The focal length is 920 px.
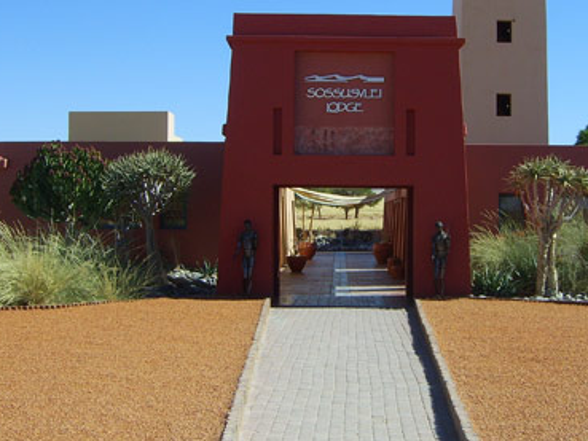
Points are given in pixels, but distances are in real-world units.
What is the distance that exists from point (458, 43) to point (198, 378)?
373 inches

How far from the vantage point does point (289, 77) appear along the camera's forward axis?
1703 cm

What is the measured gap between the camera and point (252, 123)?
55.9 ft

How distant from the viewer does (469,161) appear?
20.1 meters

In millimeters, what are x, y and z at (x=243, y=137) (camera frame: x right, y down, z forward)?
(-937, -1531, 17055)

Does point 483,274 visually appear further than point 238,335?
Yes

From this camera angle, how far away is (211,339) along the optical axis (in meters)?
12.0

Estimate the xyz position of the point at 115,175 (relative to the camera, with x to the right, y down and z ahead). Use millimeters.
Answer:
(-3410, -860, 17873)

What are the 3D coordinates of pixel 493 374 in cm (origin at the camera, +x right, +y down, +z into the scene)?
(218, 169, 1007)

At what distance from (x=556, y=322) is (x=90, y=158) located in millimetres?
9401

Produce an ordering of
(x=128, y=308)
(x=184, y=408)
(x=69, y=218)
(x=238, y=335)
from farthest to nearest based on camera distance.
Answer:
(x=69, y=218)
(x=128, y=308)
(x=238, y=335)
(x=184, y=408)

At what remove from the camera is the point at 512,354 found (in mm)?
11145

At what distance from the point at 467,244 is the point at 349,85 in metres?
3.71

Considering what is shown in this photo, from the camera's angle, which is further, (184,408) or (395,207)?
(395,207)

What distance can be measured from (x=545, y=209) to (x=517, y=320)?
318 cm

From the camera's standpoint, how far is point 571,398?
8.99m

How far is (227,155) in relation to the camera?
1714 cm

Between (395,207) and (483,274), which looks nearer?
(483,274)

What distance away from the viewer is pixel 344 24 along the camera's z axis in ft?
56.9

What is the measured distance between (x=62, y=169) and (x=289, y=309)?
203 inches

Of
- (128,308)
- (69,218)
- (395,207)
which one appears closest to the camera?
(128,308)

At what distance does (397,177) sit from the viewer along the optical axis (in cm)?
1683

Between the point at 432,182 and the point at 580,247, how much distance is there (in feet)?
10.8
